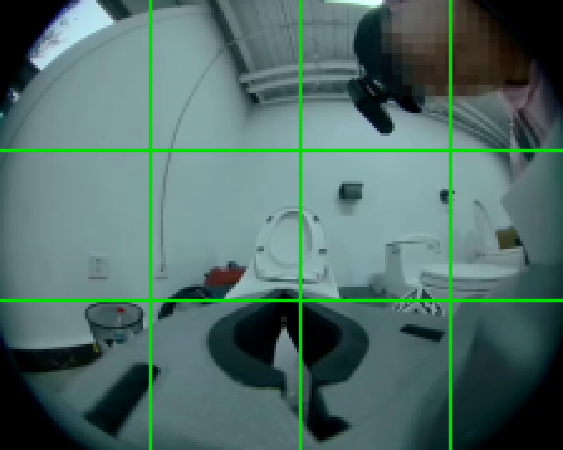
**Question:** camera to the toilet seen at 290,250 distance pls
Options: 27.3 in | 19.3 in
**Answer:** 27.3 in

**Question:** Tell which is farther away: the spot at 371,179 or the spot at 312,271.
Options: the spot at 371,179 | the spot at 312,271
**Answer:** the spot at 371,179

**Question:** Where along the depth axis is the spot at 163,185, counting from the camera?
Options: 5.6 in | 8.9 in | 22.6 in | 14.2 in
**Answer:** 22.6 in

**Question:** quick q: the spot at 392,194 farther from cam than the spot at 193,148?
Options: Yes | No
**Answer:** Yes

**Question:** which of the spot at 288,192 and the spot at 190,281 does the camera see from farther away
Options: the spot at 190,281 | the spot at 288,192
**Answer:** the spot at 288,192

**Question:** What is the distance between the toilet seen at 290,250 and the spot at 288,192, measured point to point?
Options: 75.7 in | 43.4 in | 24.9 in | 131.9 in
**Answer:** 24.9 in

